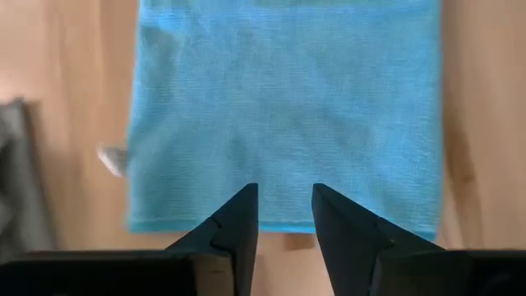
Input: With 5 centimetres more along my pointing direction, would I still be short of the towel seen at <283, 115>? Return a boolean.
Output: True
